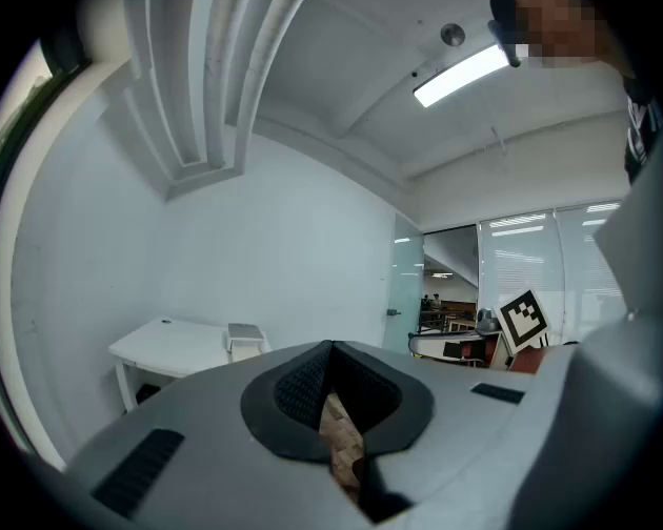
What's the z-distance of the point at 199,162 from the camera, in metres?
approx. 0.94 m

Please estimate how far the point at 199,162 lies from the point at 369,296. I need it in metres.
approx. 2.15 m

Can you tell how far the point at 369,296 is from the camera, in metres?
approx. 1.81 m

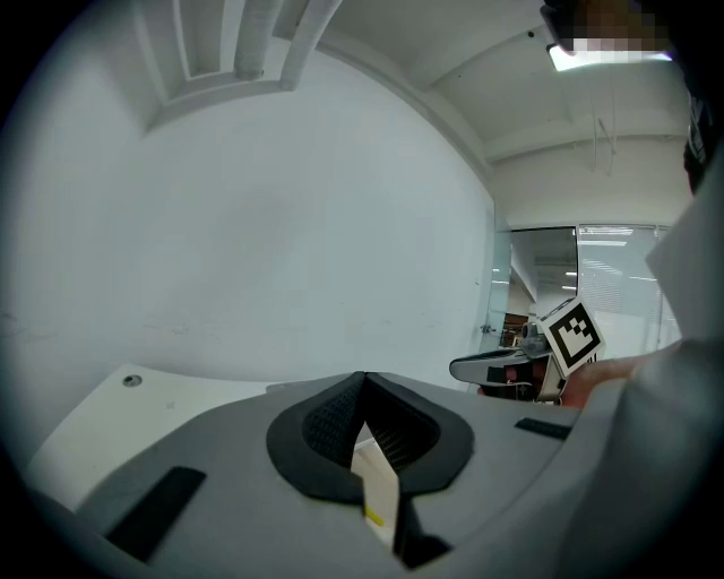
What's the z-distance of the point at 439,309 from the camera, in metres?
approx. 1.09 m

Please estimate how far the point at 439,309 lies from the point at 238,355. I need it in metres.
approx. 1.13 m

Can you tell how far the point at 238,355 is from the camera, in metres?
approx. 0.52 m

